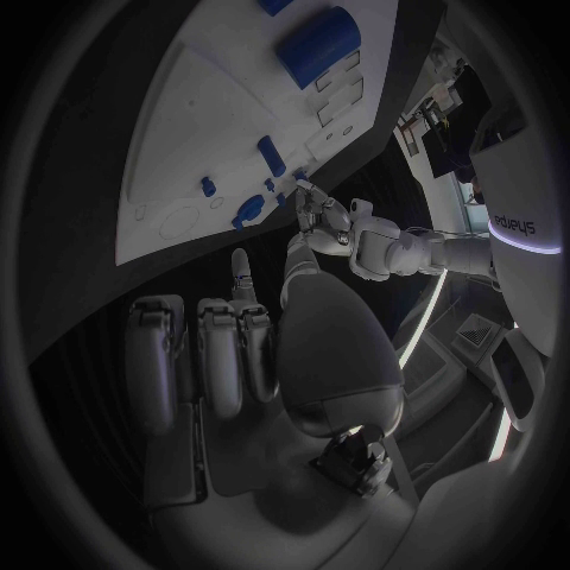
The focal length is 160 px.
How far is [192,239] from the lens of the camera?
0.268m

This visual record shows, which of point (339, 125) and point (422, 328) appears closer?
point (339, 125)

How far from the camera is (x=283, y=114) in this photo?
143 mm

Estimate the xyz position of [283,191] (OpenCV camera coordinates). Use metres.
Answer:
(0.005, -0.182, 0.368)

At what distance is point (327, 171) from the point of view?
433 mm

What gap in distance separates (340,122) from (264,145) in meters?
0.156

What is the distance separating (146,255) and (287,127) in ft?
0.850

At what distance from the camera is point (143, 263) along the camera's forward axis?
8.09 inches

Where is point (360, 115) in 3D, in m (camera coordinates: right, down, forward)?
(0.142, -0.243, 0.205)

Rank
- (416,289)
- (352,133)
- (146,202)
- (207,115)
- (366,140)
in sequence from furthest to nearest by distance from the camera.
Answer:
(416,289) → (366,140) → (352,133) → (146,202) → (207,115)

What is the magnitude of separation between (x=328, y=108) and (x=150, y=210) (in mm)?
224

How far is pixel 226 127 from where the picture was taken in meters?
0.105

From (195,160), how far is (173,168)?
0.067 feet

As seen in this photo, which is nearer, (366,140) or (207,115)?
(207,115)

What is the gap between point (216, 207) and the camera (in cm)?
23.5

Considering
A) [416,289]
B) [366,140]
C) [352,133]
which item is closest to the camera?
[352,133]

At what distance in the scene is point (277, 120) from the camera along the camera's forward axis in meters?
0.137

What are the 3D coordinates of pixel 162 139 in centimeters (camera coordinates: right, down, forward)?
(-8.2, -8.0, 7.3)

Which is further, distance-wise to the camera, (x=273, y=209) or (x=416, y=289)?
(x=416, y=289)

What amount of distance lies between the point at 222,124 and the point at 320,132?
0.180 m

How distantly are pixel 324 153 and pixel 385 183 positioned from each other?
1.483m

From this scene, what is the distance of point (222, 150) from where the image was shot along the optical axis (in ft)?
0.412

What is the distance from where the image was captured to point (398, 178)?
1283 millimetres
